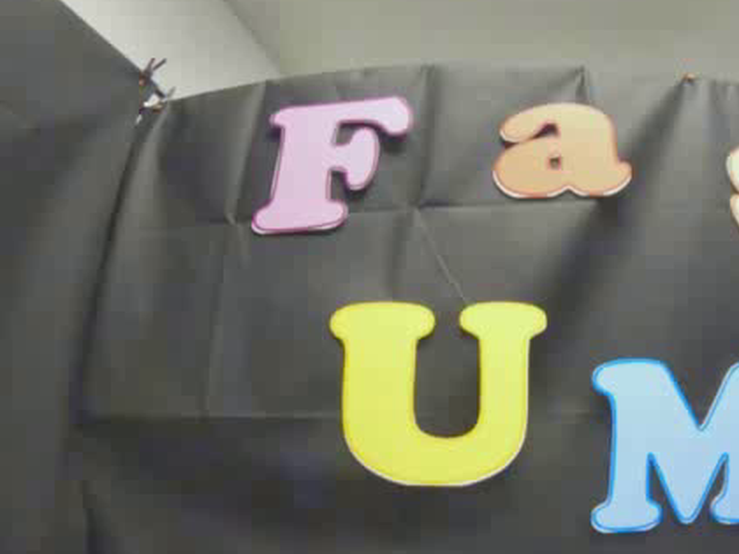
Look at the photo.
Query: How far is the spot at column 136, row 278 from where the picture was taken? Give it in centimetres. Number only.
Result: 107.2
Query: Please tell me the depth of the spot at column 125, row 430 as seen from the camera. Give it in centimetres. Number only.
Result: 94.3
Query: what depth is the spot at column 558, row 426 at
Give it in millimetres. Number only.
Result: 868
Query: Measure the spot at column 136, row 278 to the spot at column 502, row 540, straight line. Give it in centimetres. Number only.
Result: 88.7
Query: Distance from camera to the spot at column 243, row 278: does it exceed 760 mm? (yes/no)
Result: Yes
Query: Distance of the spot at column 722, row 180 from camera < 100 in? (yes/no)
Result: Yes
